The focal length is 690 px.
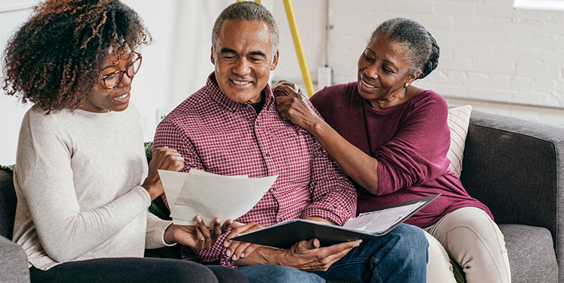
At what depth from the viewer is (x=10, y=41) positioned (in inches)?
63.7

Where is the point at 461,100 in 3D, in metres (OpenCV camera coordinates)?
(1.10, -0.25, 4.22)

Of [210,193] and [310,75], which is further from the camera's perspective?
[310,75]

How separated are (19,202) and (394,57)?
1.21 metres

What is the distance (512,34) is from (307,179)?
2.34 m

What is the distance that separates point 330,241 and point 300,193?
30 centimetres

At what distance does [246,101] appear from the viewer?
80.8 inches

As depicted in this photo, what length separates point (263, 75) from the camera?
2.03m

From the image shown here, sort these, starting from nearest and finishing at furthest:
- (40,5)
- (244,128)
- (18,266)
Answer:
1. (18,266)
2. (40,5)
3. (244,128)

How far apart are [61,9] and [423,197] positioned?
113 centimetres

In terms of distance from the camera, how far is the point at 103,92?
5.38 feet

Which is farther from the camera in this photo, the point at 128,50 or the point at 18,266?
the point at 128,50

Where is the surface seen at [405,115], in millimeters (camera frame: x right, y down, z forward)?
(402, -84, 2232)

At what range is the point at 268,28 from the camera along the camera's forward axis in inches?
79.9

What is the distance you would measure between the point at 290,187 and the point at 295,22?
2.26m

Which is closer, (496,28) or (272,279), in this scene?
(272,279)

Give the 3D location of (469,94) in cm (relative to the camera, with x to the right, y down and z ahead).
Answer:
(114, -28, 417)

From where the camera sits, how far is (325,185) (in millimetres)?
2129

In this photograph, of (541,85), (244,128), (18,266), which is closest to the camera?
(18,266)

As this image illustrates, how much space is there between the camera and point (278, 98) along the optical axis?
214cm

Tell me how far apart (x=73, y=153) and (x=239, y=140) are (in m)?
0.55

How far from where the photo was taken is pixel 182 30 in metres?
3.81

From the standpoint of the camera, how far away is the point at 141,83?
352cm
